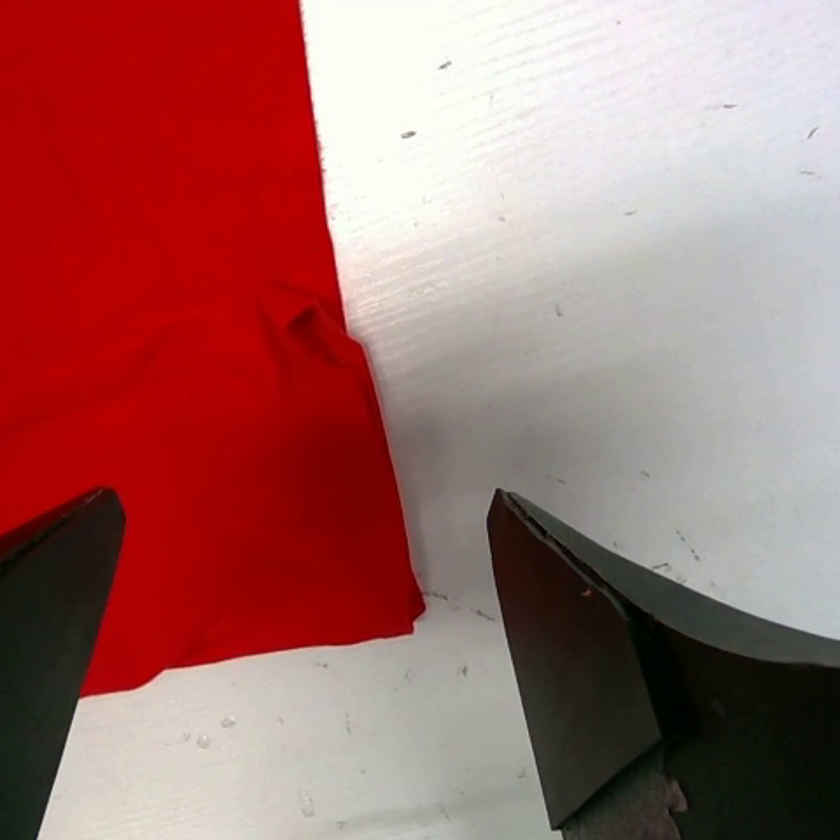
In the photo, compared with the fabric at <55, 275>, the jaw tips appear lower.
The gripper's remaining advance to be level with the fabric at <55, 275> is 4in.
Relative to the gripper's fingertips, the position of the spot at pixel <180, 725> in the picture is lower.
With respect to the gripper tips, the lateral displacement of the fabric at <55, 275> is 3in to the left.
